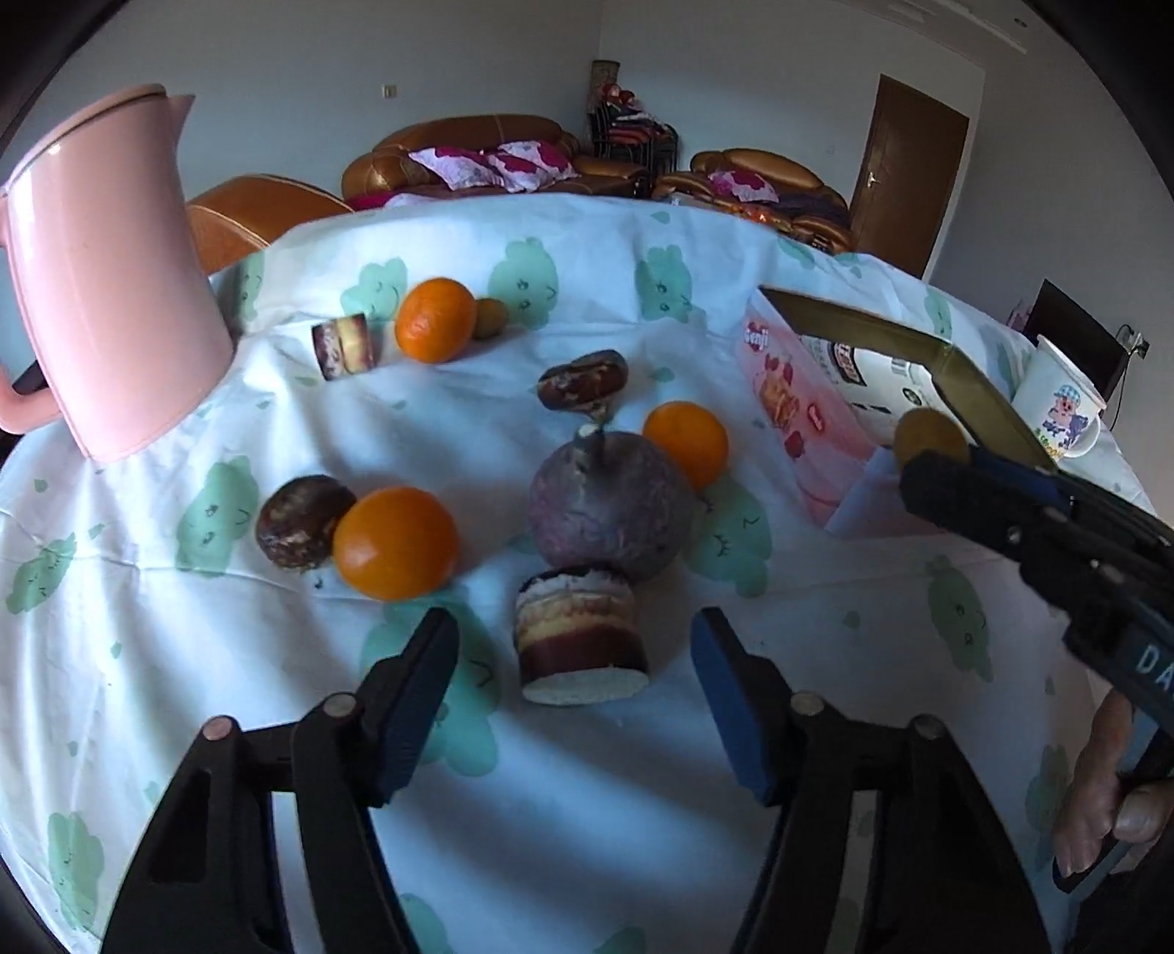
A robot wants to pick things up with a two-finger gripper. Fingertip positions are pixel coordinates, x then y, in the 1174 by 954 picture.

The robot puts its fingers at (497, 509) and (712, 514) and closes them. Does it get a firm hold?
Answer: Yes

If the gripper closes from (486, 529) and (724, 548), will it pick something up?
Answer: Yes

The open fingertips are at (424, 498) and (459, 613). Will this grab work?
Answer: Yes

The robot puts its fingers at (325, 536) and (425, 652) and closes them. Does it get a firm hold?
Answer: No

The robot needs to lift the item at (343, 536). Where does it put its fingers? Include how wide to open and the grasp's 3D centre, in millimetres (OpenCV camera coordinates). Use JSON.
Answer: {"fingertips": [[403, 663], [404, 482]], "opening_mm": 70, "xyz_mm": [-56, 19, 137]}

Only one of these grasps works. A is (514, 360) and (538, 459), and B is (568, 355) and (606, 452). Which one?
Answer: B

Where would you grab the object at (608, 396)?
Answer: [[558, 363], [616, 443]]

